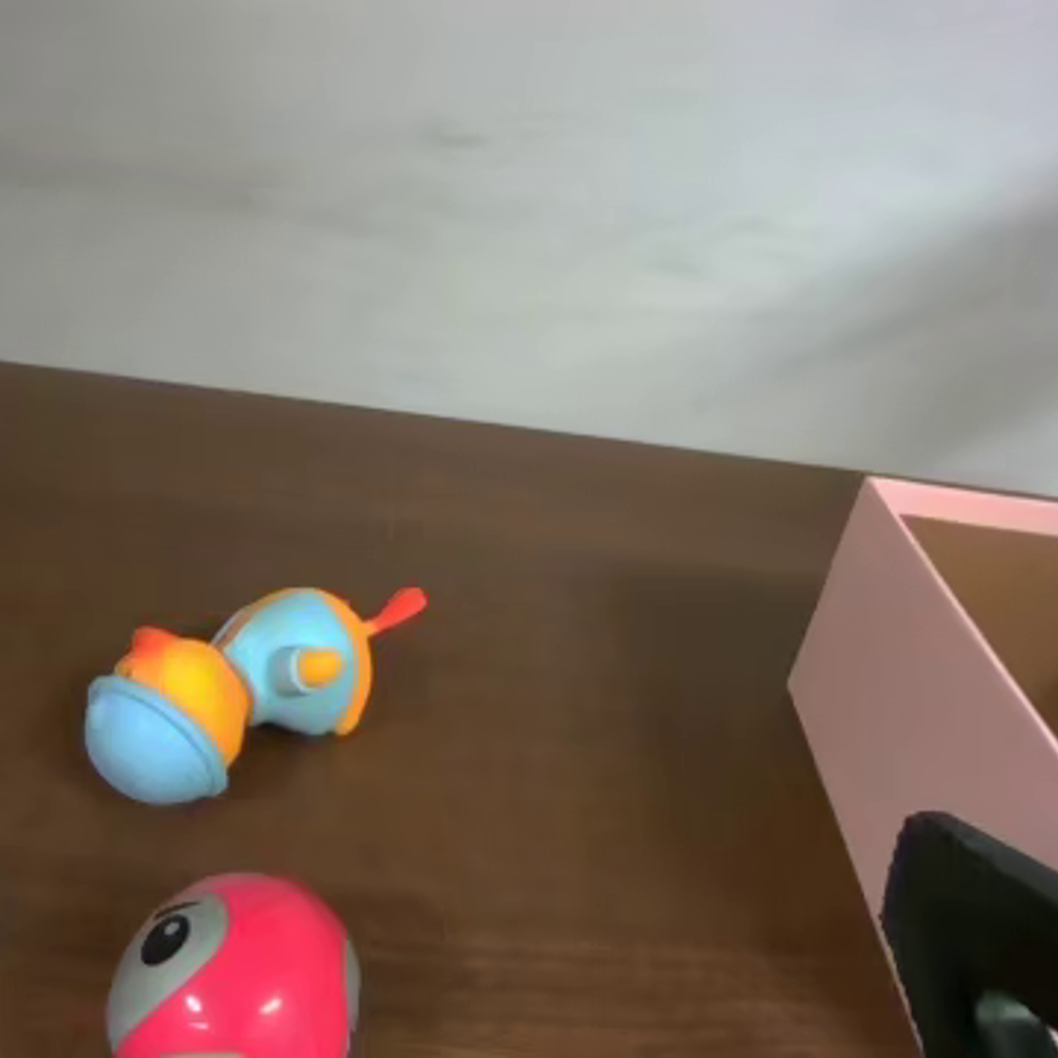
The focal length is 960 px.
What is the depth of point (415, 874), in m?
0.31
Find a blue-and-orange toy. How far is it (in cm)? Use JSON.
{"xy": [280, 674], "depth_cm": 32.9}
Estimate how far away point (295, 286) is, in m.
0.60
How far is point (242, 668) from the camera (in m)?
0.33
